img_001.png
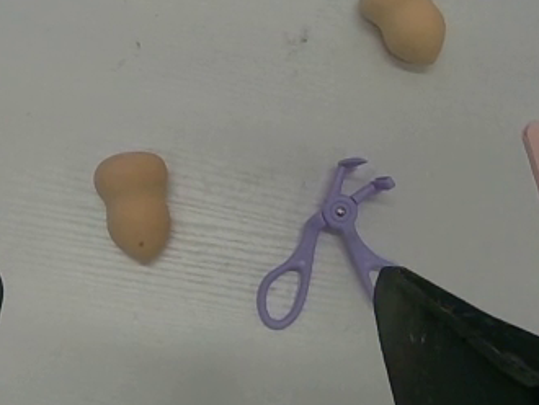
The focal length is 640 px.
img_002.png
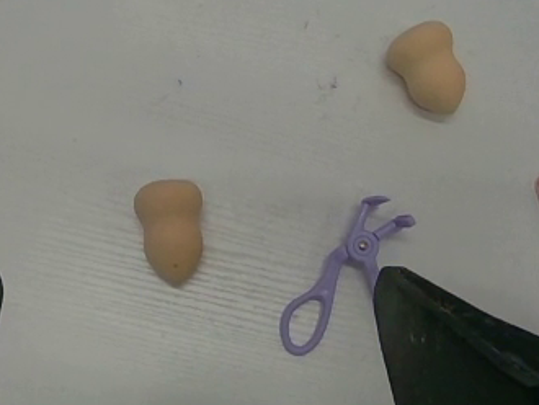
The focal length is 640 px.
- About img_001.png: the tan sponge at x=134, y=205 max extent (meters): 0.058
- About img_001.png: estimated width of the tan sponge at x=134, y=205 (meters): 0.032
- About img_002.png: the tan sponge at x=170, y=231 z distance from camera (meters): 0.341
